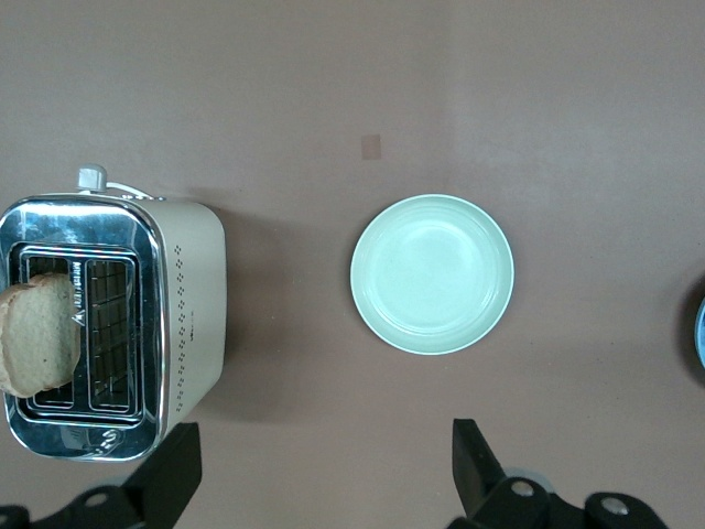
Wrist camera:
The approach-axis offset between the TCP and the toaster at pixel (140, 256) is 20.7 centimeters.
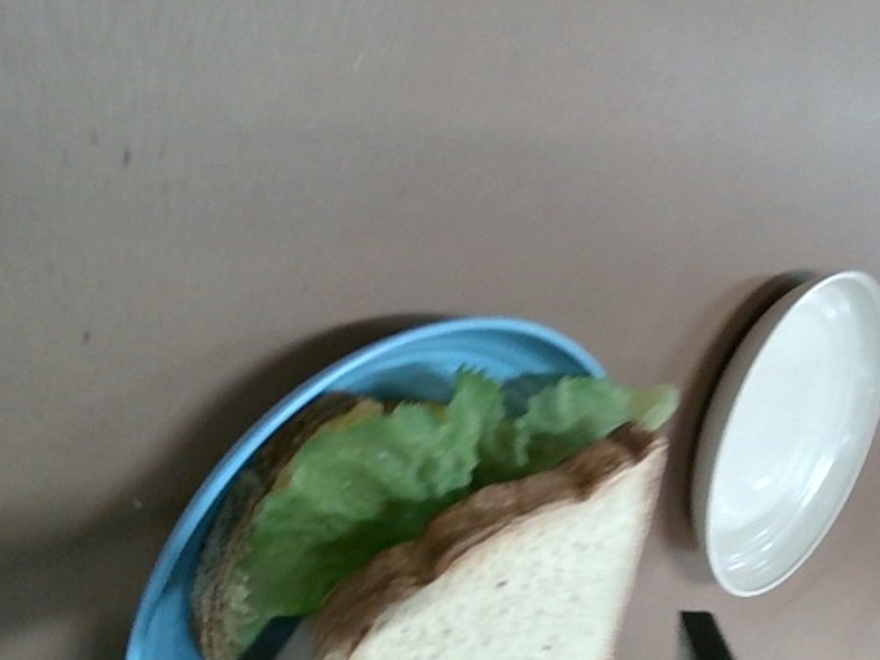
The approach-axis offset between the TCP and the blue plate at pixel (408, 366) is 8.0 centimeters.
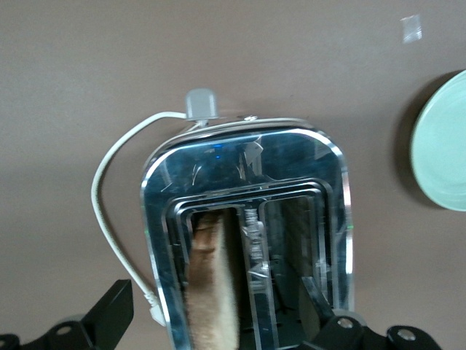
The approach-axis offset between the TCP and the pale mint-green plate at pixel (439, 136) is 22.8 centimeters.
